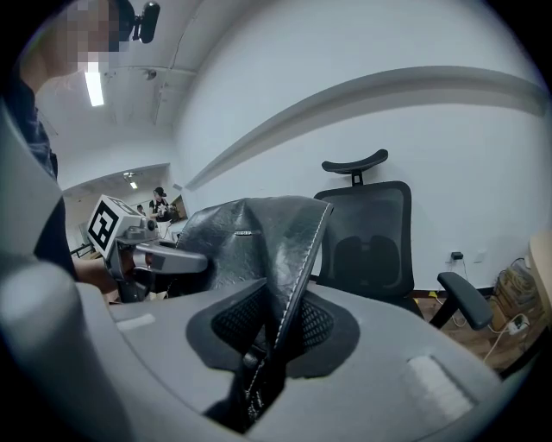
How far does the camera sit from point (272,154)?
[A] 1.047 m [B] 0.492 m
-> [A]
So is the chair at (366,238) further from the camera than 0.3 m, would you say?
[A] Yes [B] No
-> [A]
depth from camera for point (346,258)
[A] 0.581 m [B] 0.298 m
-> [A]
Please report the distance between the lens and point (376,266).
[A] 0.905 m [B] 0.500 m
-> [B]
